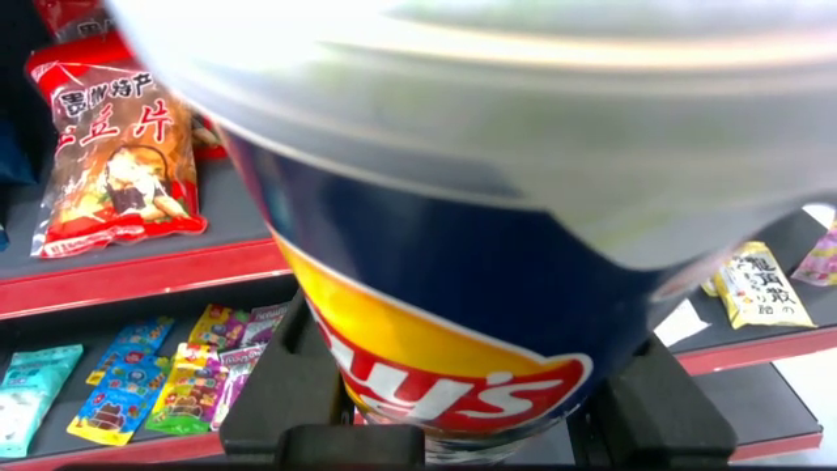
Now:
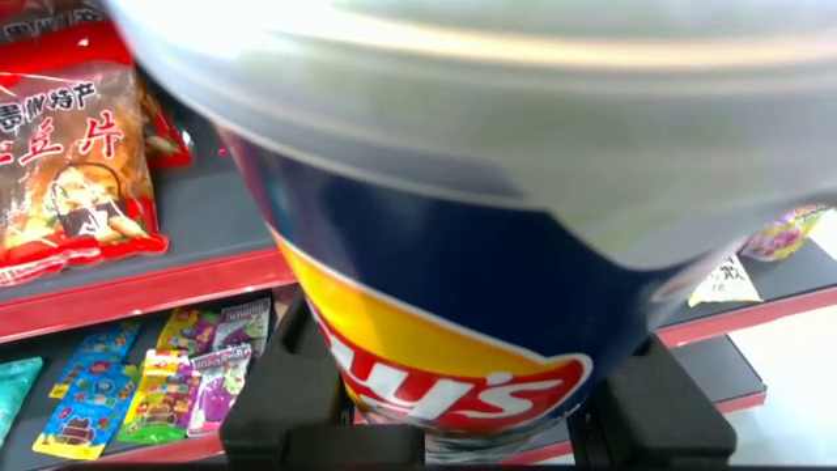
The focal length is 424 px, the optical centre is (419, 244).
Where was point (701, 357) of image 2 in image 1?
[746, 390]
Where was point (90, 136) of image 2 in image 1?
[144, 121]
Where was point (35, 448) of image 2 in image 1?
[70, 430]
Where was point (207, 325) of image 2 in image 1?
[237, 323]
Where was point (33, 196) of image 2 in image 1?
[89, 175]
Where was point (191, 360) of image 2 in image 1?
[220, 355]
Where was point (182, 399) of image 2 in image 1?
[208, 393]
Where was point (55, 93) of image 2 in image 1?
[116, 83]
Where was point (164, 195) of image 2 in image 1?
[206, 182]
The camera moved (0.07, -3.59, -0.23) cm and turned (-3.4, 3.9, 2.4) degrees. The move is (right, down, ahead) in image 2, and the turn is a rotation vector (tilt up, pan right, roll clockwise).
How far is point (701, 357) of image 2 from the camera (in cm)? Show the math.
Same point in image 1: (746, 390)
Lens distortion: small
With the camera's turn undone = (746, 390) rotated by (3.4, -3.9, -2.4) degrees = (702, 344)
Parallax in y = 344 - 357 = -13 px
Pixels from centre = 344 - 244 = 100 px
Depth = (focal length × move down - pixels from centre × move ahead) / parallax = (424 × (-3.59) - 100 × (-0.23)) / (-13) = (-1522.16 - (-23)) / (-13) = -1499.16 / (-13) = 115.3 cm
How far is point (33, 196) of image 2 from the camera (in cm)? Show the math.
Same point in image 1: (89, 175)
Lens distortion: small
With the camera's turn undone = (89, 175) rotated by (3.4, -3.9, -2.4) degrees = (33, 160)
Parallax in y = 160 - 196 = -36 px
Pixels from centre = 160 - 244 = -84 px
Depth = (focal length × move down - pixels from centre × move ahead) / parallax = (424 × (-3.59) - (-84) × (-0.23)) / (-36) = (-1522.16 - 19.32) / (-36) = -1541.48 / (-36) = 42.8 cm
